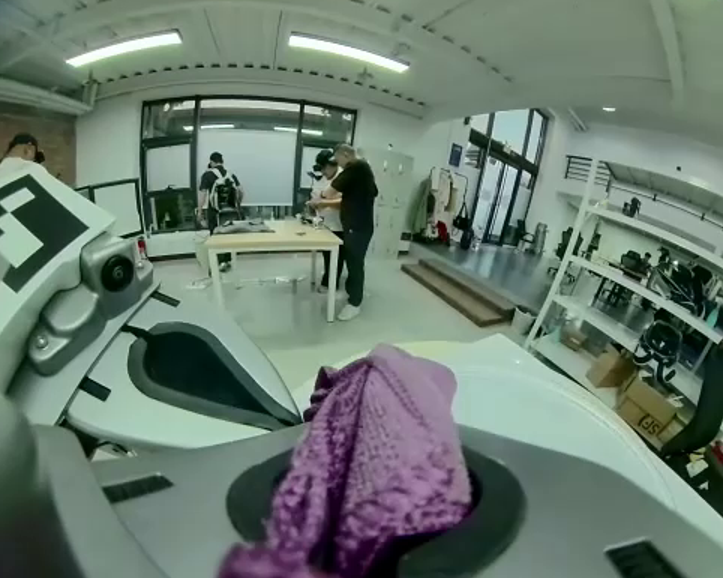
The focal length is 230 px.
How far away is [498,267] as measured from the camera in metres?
3.787

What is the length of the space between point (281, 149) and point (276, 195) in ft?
2.586

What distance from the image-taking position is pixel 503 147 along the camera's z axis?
4.666m

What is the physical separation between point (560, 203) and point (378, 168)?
6617mm

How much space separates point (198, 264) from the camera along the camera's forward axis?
3134 mm

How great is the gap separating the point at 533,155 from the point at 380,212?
5.479 m

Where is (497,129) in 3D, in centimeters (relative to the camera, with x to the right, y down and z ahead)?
(325.4, -401.6, 443.7)

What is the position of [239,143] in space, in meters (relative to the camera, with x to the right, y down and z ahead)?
(-1.994, -2.361, 3.151)

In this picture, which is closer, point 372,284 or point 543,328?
point 543,328

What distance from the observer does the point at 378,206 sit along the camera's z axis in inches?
146.39

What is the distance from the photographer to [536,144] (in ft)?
16.207

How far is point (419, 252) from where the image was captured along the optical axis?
4.322m

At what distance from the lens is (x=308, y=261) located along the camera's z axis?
354.9 cm

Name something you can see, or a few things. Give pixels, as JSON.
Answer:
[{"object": "cloth", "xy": [378, 458]}]

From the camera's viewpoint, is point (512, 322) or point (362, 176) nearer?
point (362, 176)

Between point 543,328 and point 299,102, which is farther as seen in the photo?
point 299,102

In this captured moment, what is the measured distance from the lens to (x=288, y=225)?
2063 mm

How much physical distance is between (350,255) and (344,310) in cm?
53.3
